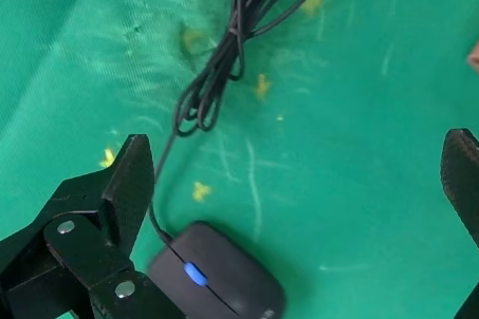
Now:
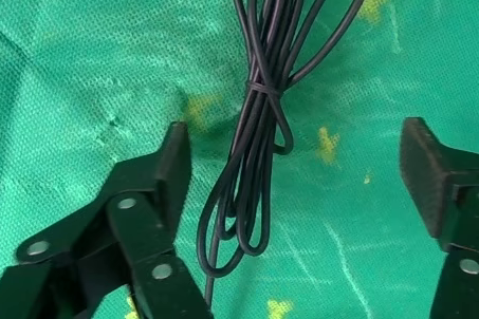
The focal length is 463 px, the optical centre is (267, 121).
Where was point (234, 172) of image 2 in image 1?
[203, 78]
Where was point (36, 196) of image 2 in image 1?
[71, 62]
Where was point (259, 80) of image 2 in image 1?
[235, 27]
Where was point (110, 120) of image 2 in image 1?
[135, 27]
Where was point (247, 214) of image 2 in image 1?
[205, 108]
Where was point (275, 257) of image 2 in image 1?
[208, 152]
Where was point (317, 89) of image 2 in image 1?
[265, 48]
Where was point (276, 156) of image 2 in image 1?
[229, 81]
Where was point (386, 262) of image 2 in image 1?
[279, 178]
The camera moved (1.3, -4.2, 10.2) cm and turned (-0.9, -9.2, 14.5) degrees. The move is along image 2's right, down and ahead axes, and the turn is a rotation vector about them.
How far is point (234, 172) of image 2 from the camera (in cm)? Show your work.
In image 1: (203, 78)
Lens distortion: small
Without the rotation = (203, 78) rotated by (0.9, 9.2, -14.5) degrees = (267, 79)
Shift in y = 79 - 172 = -93 px
Pixels from centre = 79 - 121 = -42 px
Depth = (focal length · move down - pixels from centre · move ahead) / shift = (463 · (-4.2) - (-42) · 10.2) / (-93) = (-1944.6 - (-428.4)) / (-93) = -1516.2 / (-93) = 16.3 cm
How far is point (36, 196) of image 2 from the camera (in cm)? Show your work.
In image 1: (71, 62)
Lens distortion: small
Without the rotation = (71, 62) rotated by (0.9, 9.2, -14.5) degrees = (144, 97)
Shift in x = 144 - 36 = 108 px
Pixels from centre = 144 - 267 = -123 px
Depth = (focal length · move right - pixels from centre · move ahead) / shift = (463 · 1.3 - (-123) · 10.2) / 108 = (601.9 - (-1254.6)) / 108 = 1856.5 / 108 = 17.2 cm
